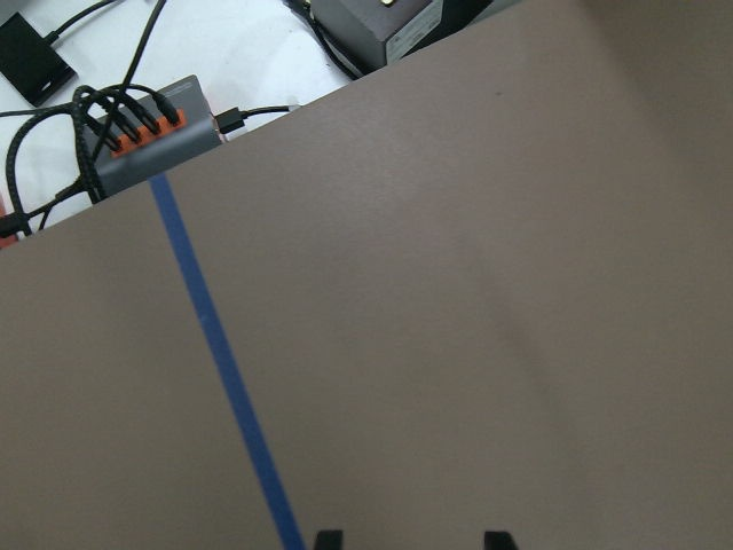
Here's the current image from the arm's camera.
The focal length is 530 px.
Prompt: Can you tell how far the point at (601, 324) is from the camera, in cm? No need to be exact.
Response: 26

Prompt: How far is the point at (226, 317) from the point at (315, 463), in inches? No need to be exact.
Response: 3

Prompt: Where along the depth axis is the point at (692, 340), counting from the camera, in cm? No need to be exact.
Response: 26

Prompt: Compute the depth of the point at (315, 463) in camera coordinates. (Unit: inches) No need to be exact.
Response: 10

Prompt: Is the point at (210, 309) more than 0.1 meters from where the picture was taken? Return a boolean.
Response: True

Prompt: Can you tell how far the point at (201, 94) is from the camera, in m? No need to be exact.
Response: 0.38

